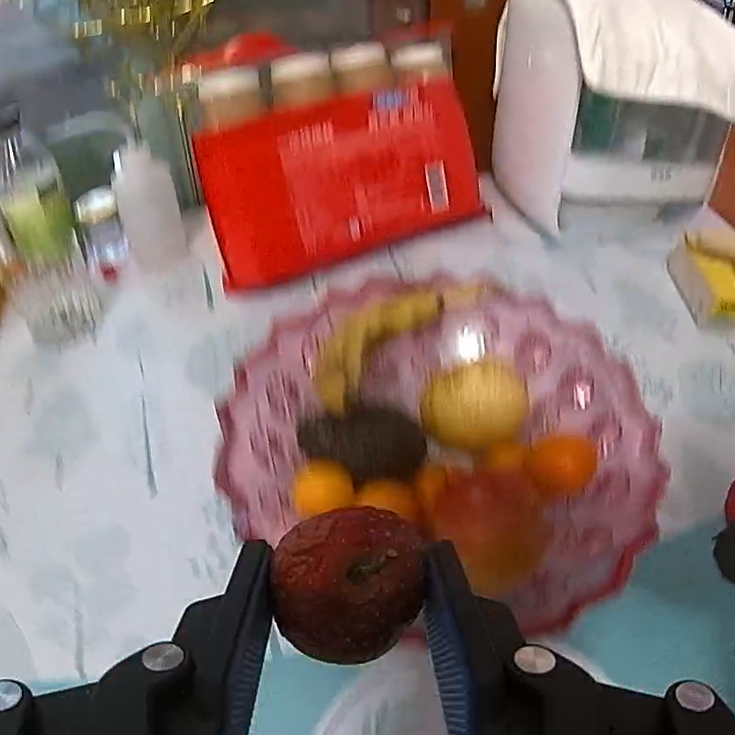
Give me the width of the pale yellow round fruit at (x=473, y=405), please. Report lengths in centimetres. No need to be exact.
7cm
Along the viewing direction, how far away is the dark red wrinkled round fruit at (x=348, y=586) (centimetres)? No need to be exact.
10cm
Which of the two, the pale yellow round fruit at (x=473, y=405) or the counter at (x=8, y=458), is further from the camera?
the counter
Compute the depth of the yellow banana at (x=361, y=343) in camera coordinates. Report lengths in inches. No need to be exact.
13in
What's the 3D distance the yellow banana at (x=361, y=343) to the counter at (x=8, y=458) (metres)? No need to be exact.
0.30m
